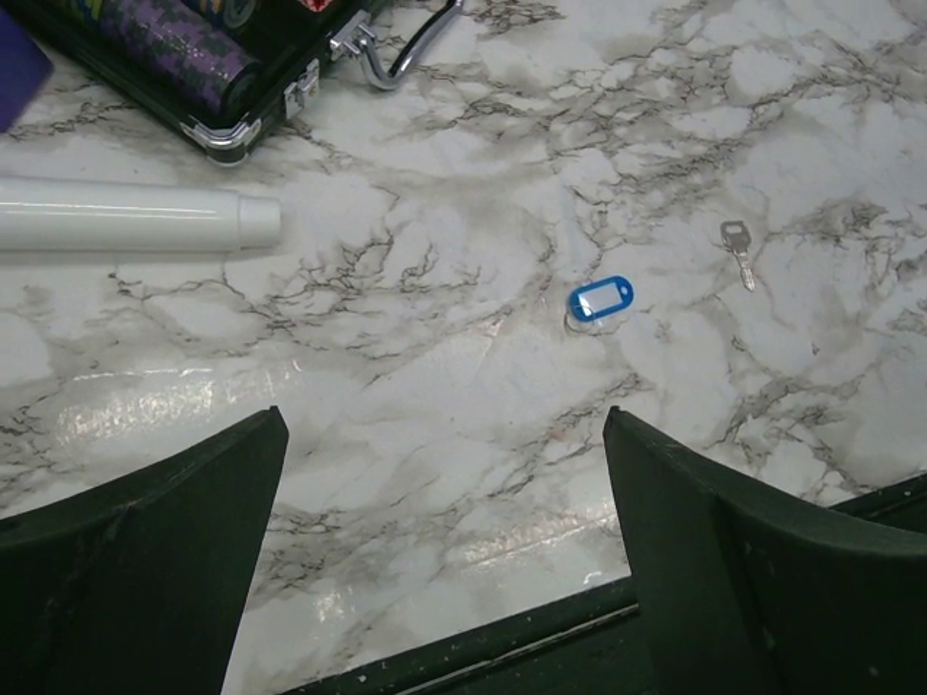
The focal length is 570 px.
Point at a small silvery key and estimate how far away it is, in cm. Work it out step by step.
Location: (735, 235)
Edges: (729, 221), (755, 286)
Apparent span = sqrt((755 - 729)**2 + (286 - 221)**2) = 70 px
Actual span ~ 5.1 cm
Distance from the camera = focal length * actual span / apparent span = 570 * 5.1 / 70 = 41.5 cm
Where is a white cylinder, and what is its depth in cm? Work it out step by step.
Location: (47, 216)
Edges: (139, 251), (140, 186)
Apparent span = sqrt((140 - 139)**2 + (251 - 186)**2) = 65 px
Actual span ~ 3.1 cm
Distance from the camera = focal length * actual span / apparent span = 570 * 3.1 / 65 = 27.2 cm
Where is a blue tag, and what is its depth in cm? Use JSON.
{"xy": [597, 300], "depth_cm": 36.6}
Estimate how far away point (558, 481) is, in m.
0.338
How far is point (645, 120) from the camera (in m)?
0.407
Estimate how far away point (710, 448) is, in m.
0.373
